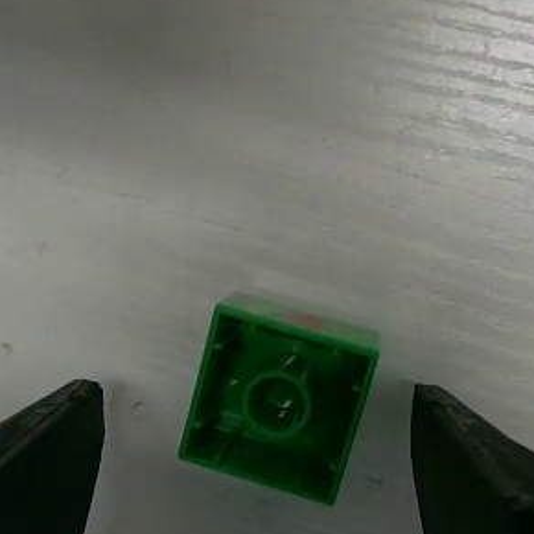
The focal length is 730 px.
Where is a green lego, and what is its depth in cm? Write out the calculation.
Position in the image: (286, 374)
Endpoints: (201, 372), (358, 420)
Size in pixels = sqrt((358 - 201)**2 + (420 - 372)**2) = 164 px
Real size ~ 3.1 cm
Depth = focal length * real size / size in pixels = 730 * 3.1 / 164 = 13.8 cm
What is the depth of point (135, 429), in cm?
16.5
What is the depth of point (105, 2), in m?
0.151
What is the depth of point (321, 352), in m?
0.136
